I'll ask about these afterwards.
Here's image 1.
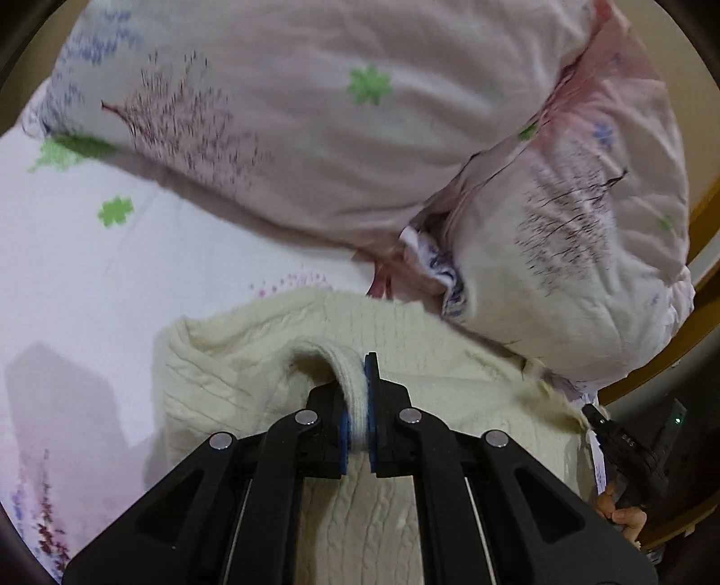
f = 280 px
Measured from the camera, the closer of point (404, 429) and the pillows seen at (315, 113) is point (404, 429).
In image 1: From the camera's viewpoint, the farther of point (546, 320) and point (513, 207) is point (546, 320).
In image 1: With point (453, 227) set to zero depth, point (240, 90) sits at -13.5cm.
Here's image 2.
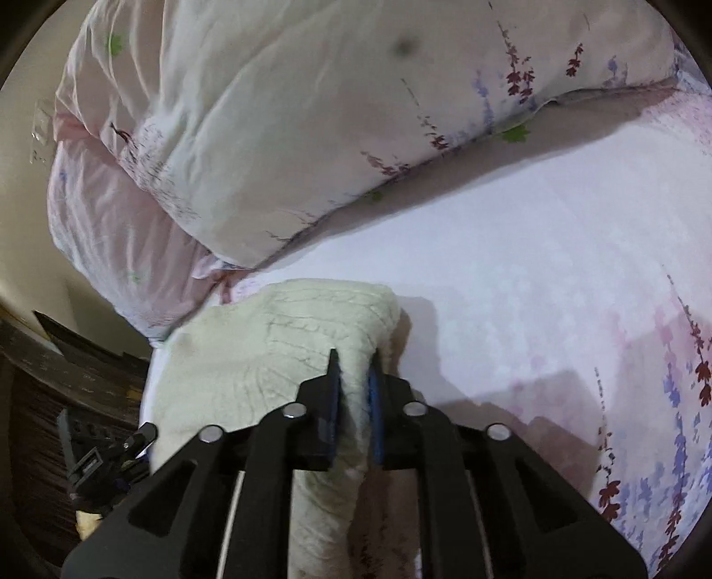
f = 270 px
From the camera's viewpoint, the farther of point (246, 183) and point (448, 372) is point (246, 183).
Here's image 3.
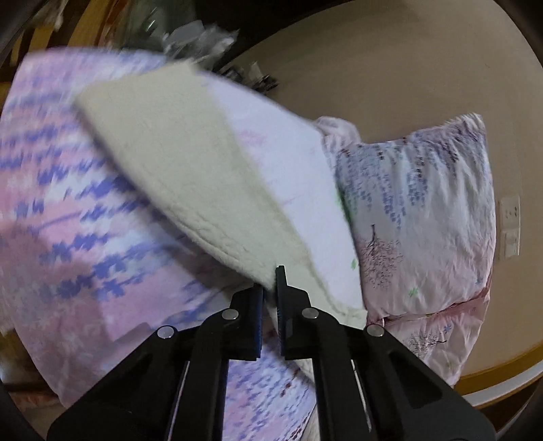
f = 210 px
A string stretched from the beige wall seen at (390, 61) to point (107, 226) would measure 63.8cm.
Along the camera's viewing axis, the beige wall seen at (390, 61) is 35.3cm out.
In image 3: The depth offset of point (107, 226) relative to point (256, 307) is 2.1cm.
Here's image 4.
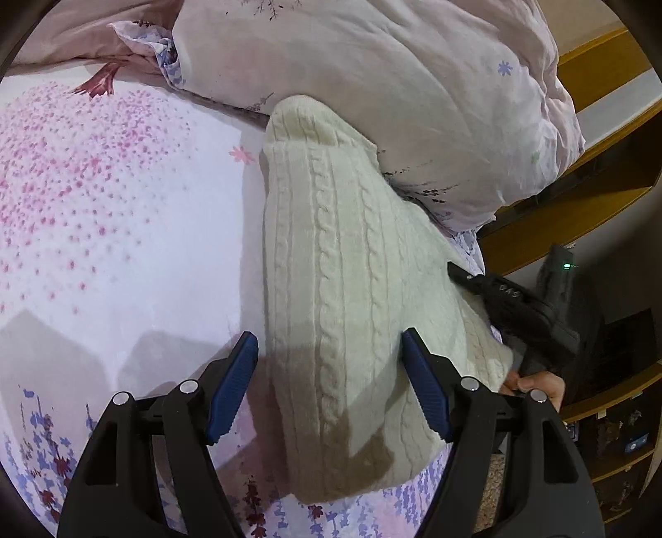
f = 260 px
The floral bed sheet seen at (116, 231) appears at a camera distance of 8.7cm.
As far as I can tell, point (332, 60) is 13.7cm from the camera.
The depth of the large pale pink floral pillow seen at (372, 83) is 15.4cm.
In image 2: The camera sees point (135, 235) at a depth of 26.7cm.
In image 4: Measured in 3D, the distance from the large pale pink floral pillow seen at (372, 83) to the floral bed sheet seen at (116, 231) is 19.3cm.
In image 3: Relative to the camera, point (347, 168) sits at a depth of 37.8cm.
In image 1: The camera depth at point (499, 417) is 21.0cm.
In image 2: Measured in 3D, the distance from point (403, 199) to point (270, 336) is 13.2cm.
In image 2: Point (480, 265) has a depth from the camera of 13.1cm.
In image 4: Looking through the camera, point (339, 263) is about 11.9cm away.
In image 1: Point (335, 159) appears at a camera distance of 14.4cm.
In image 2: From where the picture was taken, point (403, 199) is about 18.8cm away.
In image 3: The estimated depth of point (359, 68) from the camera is 40.5cm.
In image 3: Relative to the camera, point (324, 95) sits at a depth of 47.4cm.
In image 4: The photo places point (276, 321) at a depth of 11.8cm.
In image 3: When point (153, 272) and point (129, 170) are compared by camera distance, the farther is point (153, 272).
